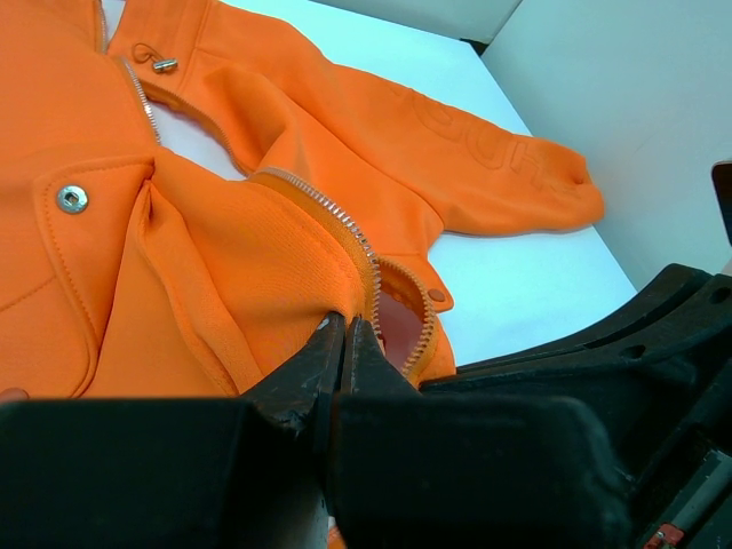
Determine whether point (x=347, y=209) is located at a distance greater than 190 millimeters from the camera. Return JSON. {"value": true}
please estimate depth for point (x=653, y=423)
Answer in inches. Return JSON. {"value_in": 6.1}
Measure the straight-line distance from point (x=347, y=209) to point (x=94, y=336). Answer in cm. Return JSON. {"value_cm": 25.4}
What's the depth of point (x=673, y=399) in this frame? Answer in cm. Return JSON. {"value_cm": 15.2}
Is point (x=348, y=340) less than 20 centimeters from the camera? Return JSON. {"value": true}
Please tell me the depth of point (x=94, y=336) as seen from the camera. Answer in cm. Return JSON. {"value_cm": 22.0}
